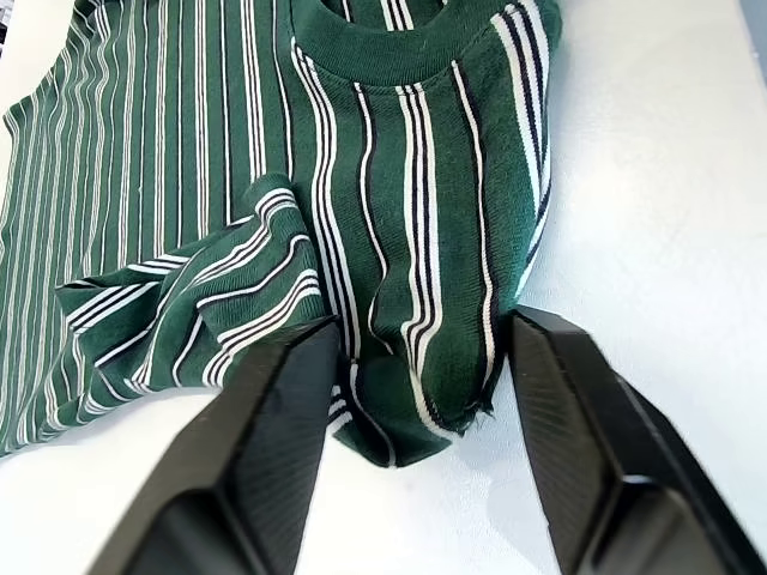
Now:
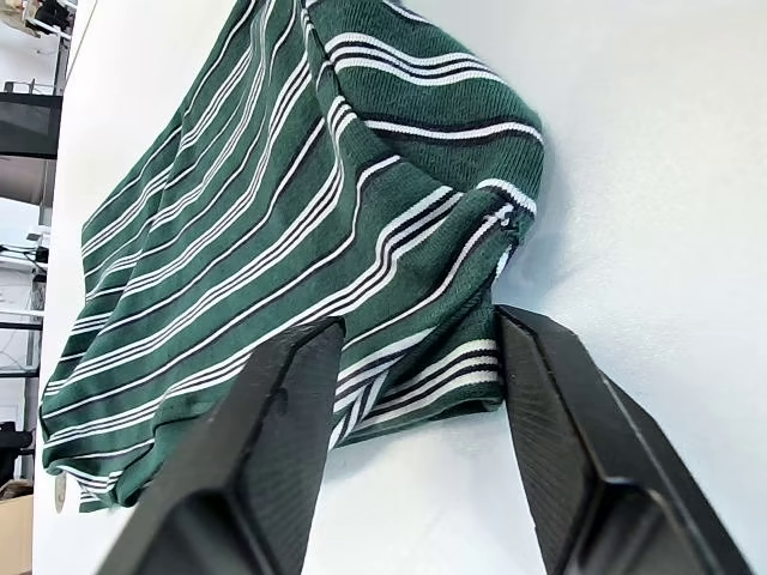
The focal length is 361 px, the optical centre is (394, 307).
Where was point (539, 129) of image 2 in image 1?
moved
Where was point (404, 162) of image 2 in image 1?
moved
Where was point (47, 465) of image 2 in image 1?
out of view
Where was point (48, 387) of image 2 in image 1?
out of view
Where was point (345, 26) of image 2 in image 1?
out of view
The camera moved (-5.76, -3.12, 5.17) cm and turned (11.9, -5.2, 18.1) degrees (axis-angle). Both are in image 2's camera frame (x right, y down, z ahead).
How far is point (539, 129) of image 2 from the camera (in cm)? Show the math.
Match in image 1: it moved, so can't triangulate
Estimated depth ≈ 10.4 cm
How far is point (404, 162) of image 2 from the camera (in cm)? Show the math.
Match in image 1: it moved, so can't triangulate
Estimated depth ≈ 11.7 cm
